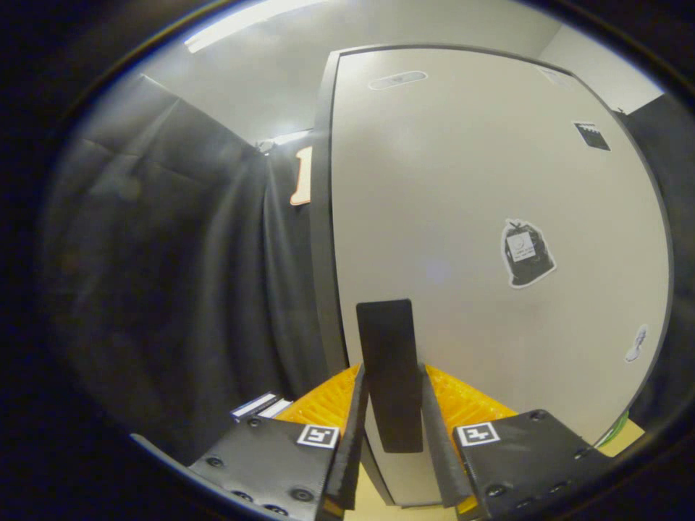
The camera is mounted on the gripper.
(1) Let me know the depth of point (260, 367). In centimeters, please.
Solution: 68.6 centimeters, roughly.
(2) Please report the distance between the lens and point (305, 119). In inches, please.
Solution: It's roughly 37.5 inches from the lens.
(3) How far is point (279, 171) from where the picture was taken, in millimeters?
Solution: Roughly 907 millimeters from the viewpoint.
